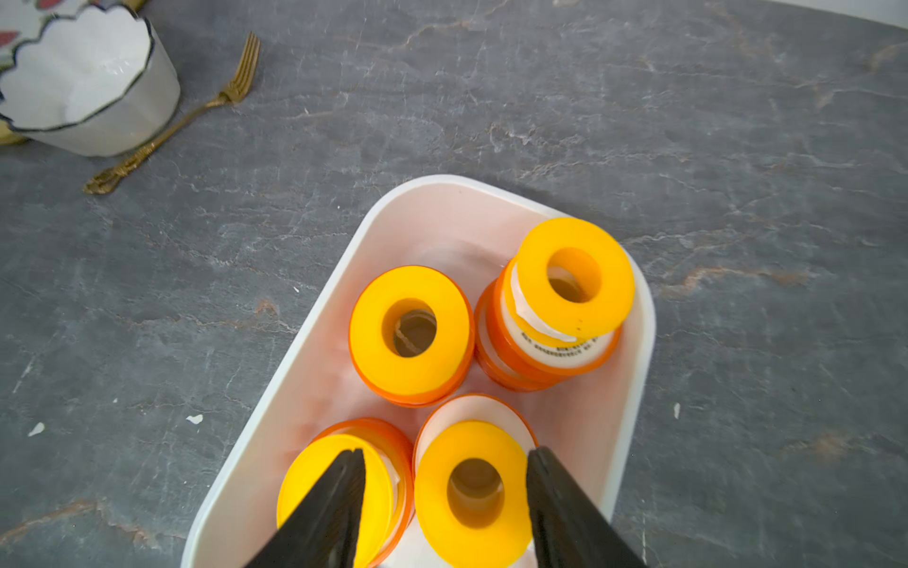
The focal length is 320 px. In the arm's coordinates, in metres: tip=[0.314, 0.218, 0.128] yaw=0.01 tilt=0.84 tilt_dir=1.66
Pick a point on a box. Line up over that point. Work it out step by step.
Box: pixel (304, 393)
Where the gripper would land: (458, 445)
Error right in the image ≈ -0.088 m
Error up in the image ≈ 0.023 m
Image right, in the arm's axes = (cos(yaw), sin(yaw)) = (cos(0.01), sin(0.01)) = (1.000, 0.010)
Image up, in the arm's axes = (-sin(yaw), cos(yaw)) = (-0.010, 1.000)
Move = error right * image right + error up * image up = -0.088 * (1.000, 0.010) + 0.023 * (-0.010, 1.000) = (-0.088, 0.022) m
Target = tip + move = (0.314, 0.218) + (-0.088, 0.022) = (0.226, 0.240) m
Distance to move = sqrt((-0.088)^2 + 0.022^2) = 0.091 m
Already lined up (within 0.02 m)? 0.091 >= 0.02, so no
